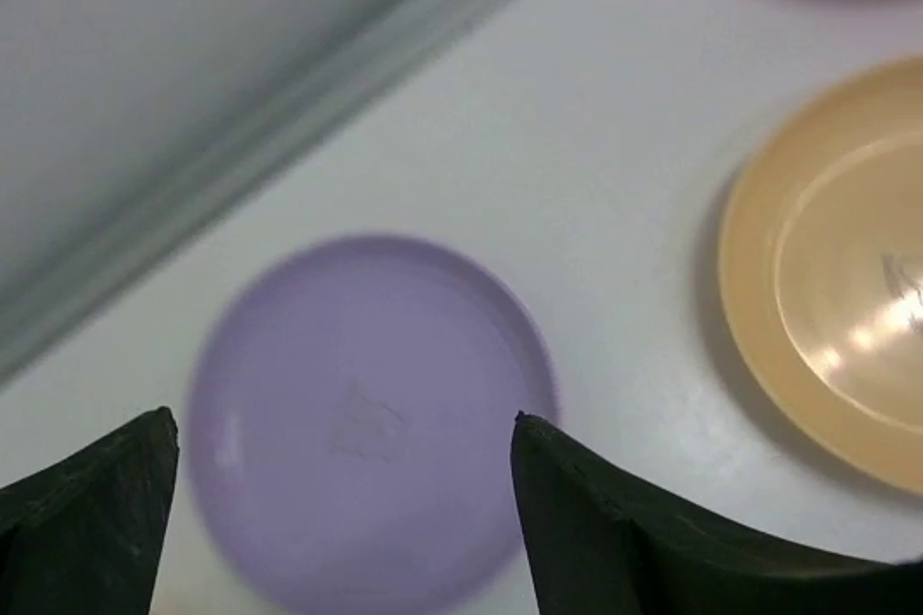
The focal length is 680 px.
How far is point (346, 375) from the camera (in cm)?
36.5
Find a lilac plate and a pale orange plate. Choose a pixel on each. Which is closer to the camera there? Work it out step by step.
Lilac plate: pixel (365, 379), depth ≈ 36.2 cm
Pale orange plate: pixel (823, 232), depth ≈ 31.4 cm
Depths: 31.4 < 36.2
Answer: pale orange plate
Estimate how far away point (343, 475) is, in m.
0.356
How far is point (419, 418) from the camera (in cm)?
35.0
